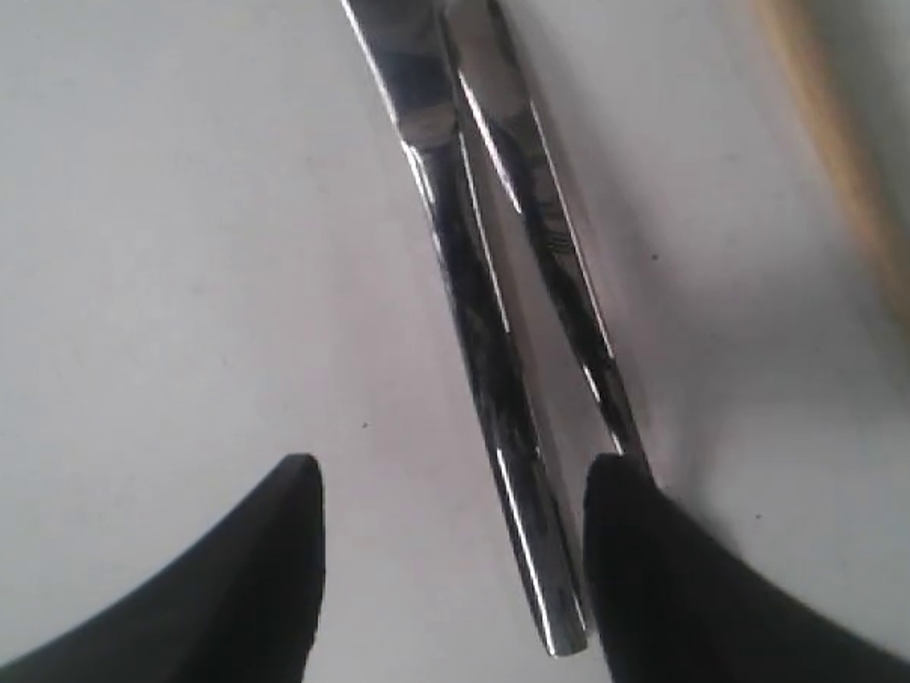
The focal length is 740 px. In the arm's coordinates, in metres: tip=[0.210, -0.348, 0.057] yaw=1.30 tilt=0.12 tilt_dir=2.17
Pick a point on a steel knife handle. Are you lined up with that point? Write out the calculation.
Steel knife handle: pixel (472, 314)
Where the gripper would land: (445, 442)
Error right in the picture ≈ 0.004 m
Error up in the picture ≈ 0.026 m
Picture right, in the arm's axes = (cos(yaw), sin(yaw)) = (cos(1.30), sin(1.30)) = (0.267, 0.964)
Picture up, in the arm's axes = (-sin(yaw), cos(yaw)) = (-0.964, 0.267)
Move = error right × picture right + error up × picture up = 0.004 × (0.267, 0.964) + 0.026 × (-0.964, 0.267) = (-0.024, 0.011) m
Goal = tip + move = (0.210, -0.348) + (-0.024, 0.011) = (0.186, -0.337) m
Distance to move = √((-0.024)² + 0.011²) = 0.026 m
Lined up (within 0.02 m)? 0.026 ≥ 0.02, so no
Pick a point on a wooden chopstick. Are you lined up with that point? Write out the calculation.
Wooden chopstick: pixel (855, 178)
Where the gripper would land: (445, 442)
Error right in the picture ≈ 0.071 m
Error up in the picture ≈ 0.050 m
Picture right, in the arm's axes = (cos(yaw), sin(yaw)) = (cos(1.30), sin(1.30)) = (0.267, 0.964)
Picture up, in the arm's axes = (-sin(yaw), cos(yaw)) = (-0.964, 0.267)
Move = error right × picture right + error up × picture up = 0.071 × (0.267, 0.964) + 0.050 × (-0.964, 0.267) = (-0.029, 0.082) m
Goal = tip + move = (0.210, -0.348) + (-0.029, 0.082) = (0.181, -0.266) m
Distance to move = √((-0.029)² + 0.082²) = 0.087 m
Lined up (within 0.02 m)? 0.087 ≥ 0.02, so no
